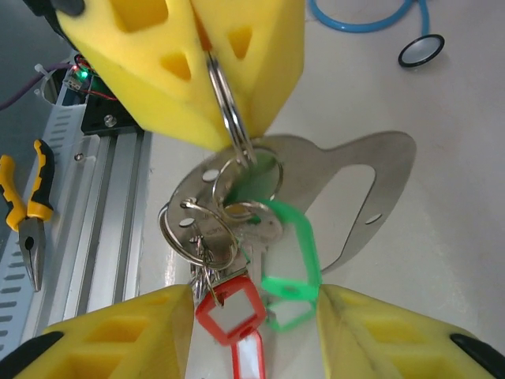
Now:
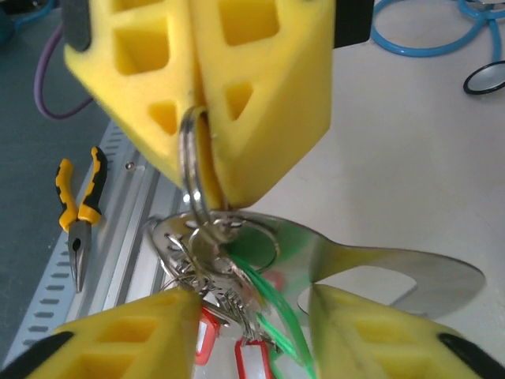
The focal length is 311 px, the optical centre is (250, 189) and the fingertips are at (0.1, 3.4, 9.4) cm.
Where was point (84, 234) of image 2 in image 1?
[37, 232]
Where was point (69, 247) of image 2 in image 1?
[21, 247]
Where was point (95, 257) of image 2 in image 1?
[51, 253]
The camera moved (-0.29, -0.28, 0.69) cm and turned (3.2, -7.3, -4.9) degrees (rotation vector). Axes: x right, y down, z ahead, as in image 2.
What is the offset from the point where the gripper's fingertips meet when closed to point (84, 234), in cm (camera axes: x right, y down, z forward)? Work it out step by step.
Match in image 1: (37, 232)
Lens distortion: small
Corrected for the turn = (37, 232) rotated by (-3.2, 7.3, 4.9) degrees = (86, 230)
Disparity in y = 230 - 234 = -4 px, too small to triangulate
Depth by eye: about 27.8 cm
Right of the camera: about -15.0 cm
Down from the camera: about 4.1 cm
Offset = (right, down, depth) - fingertips = (-15.0, 4.1, 27.8) - (0.1, 3.4, 9.4) = (-15.1, 0.7, 18.4) cm
If I closed now, would that point be between the fingertips? no
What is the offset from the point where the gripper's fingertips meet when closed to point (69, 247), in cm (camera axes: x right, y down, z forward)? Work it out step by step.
Match in image 1: (21, 247)
Lens distortion: small
Corrected for the turn = (21, 247) rotated by (-3.2, 7.3, 4.9) degrees = (71, 243)
Disparity in y = 243 - 247 = -4 px, too small to triangulate
Depth by eye: about 27.2 cm
Right of the camera: about -16.1 cm
Down from the camera: about 5.1 cm
Offset = (right, down, depth) - fingertips = (-16.1, 5.1, 27.2) - (0.1, 3.4, 9.4) = (-16.2, 1.7, 17.8) cm
If I closed now, would that point be between the fingertips? no
